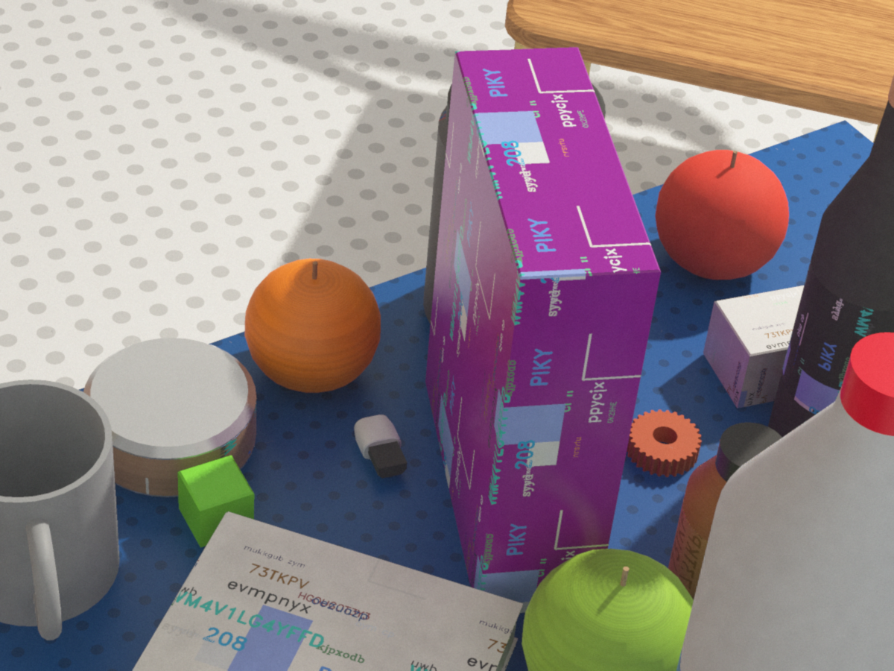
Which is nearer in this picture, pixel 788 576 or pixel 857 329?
pixel 788 576

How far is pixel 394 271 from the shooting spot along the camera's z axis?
7.634 feet

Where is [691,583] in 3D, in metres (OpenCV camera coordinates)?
(0.113, 0.114, 0.902)

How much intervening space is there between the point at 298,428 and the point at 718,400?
8.80 inches

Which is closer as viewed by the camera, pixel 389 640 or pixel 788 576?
pixel 788 576

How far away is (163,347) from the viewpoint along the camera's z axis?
3.234 feet

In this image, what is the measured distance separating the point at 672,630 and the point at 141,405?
28.7 centimetres

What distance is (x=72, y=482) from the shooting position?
93.2 centimetres

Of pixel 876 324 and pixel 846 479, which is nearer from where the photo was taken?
pixel 846 479

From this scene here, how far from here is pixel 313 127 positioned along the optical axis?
8.287 feet

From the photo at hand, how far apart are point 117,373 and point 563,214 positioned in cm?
27.5

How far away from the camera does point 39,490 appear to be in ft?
3.081

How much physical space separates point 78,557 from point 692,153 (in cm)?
176.9

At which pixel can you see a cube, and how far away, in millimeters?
[213, 496], 924 millimeters

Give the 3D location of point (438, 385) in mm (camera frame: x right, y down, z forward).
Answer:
(-4, 25, 989)

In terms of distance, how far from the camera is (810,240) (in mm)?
1144

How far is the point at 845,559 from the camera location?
2.026ft

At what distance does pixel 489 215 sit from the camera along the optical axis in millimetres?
831

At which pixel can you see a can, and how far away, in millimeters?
(173,411), 953 millimeters
